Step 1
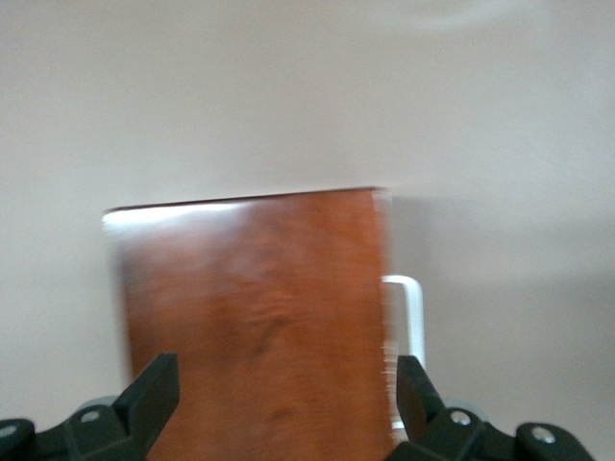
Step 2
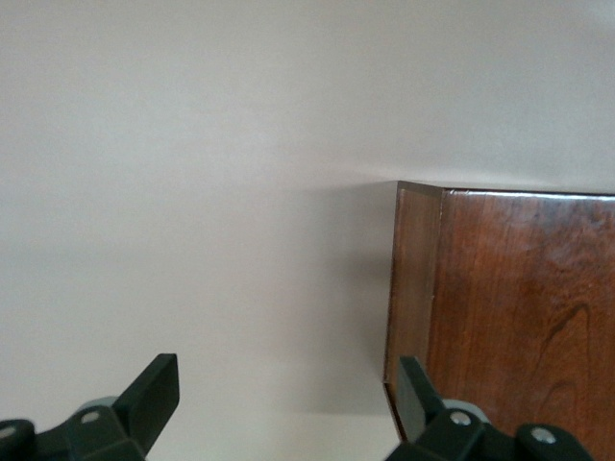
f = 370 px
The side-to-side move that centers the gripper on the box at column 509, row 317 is 9 in to the right.
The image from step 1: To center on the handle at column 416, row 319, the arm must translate right.
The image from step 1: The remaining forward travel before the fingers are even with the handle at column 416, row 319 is 15 in.
